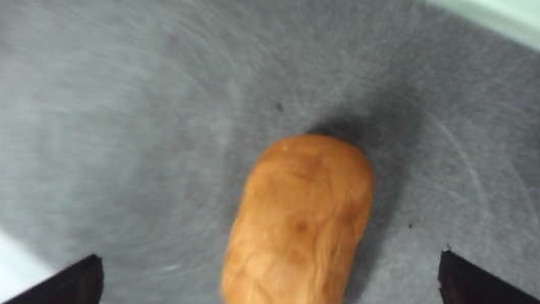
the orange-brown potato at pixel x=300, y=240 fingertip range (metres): 0.05
